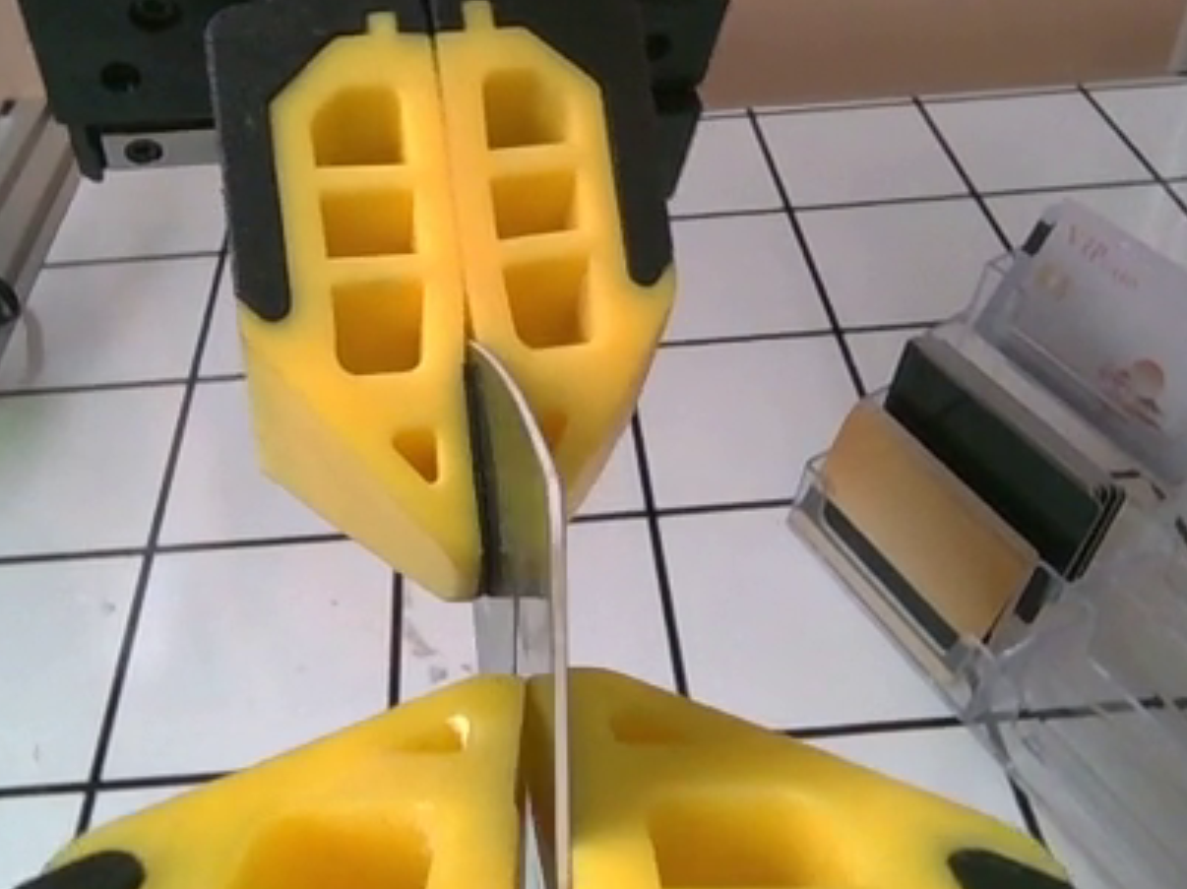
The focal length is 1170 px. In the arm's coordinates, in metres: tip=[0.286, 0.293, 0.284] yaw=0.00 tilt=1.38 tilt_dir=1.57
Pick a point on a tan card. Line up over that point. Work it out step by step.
Tan card: at (916, 541)
Spot straight below the gripper: (544, 738)
Offset right in the picture ≈ 0.128 m
Offset up in the picture ≈ 0.216 m
Picture right, in the arm's axes = (cos(yaw), sin(yaw)) = (cos(0.00), sin(0.00)) = (1.000, 0.000)
Picture up, in the arm's axes = (-sin(yaw), cos(yaw)) = (0.000, 1.000)
Move = offset right · picture right + offset up · picture up = 0.128 · (1.000, 0.000) + 0.216 · (0.000, 1.000) = (0.128, 0.216) m
Target = tip + move = (0.286, 0.293) + (0.128, 0.216) = (0.414, 0.509) m
Distance to move = √(0.128² + 0.216²) = 0.251 m
Already lined up (within 0.02 m)? 0.251 ≥ 0.02, so no
